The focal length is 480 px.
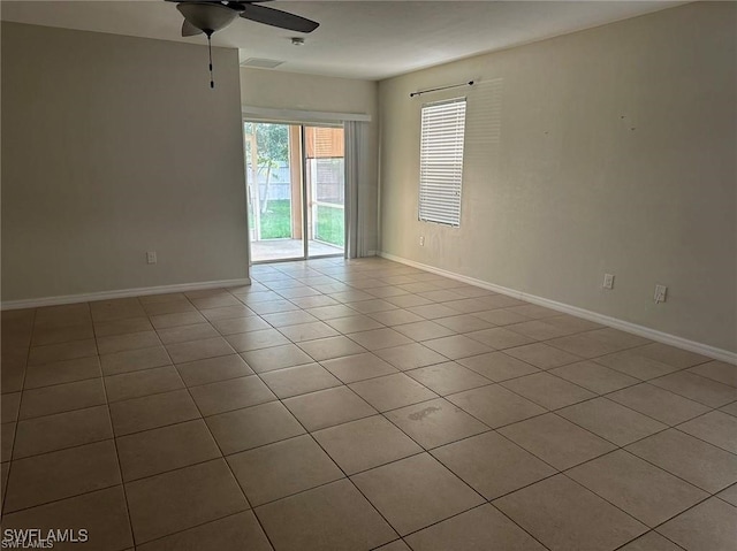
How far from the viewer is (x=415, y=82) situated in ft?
19.7

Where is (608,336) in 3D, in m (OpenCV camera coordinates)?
(1.90, 0.48, 3.83)

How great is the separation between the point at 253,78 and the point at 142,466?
4867mm

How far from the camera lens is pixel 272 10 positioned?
2.74 m

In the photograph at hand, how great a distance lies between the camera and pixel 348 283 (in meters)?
5.48

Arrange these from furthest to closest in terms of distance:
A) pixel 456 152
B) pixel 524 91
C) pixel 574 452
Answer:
1. pixel 456 152
2. pixel 524 91
3. pixel 574 452

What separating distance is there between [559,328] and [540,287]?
735 millimetres

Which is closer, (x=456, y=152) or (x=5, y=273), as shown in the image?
(x=5, y=273)

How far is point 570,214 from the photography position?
4.30 metres

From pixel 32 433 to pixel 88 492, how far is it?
2.18ft

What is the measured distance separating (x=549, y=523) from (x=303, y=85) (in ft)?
18.6

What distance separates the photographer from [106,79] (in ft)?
14.4

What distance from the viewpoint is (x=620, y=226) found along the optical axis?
3.91m

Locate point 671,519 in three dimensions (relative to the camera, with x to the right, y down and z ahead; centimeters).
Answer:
(116, 93, 184)

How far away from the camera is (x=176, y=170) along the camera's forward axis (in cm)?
482

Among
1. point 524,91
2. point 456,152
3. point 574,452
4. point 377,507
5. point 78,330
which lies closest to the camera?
point 377,507

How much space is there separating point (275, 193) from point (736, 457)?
563 cm

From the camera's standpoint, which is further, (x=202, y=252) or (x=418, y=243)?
(x=418, y=243)

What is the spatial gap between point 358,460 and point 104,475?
109 cm

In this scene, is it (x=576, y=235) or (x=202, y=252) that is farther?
(x=202, y=252)

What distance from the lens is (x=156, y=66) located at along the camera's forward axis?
4.55 meters

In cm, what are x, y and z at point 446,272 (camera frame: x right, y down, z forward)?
(95, -4, 589)

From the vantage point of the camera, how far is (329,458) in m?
2.20
